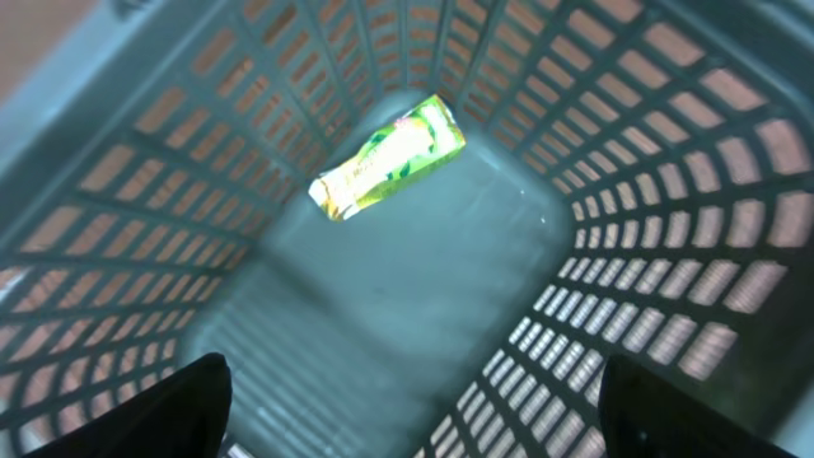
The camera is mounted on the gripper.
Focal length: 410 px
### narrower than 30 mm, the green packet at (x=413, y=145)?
no

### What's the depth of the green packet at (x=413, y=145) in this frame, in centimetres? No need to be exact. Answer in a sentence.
The z-distance from the camera to the green packet at (x=413, y=145) is 36 cm.

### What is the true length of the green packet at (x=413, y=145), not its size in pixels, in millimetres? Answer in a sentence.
The object referred to as the green packet at (x=413, y=145) is roughly 139 mm long.

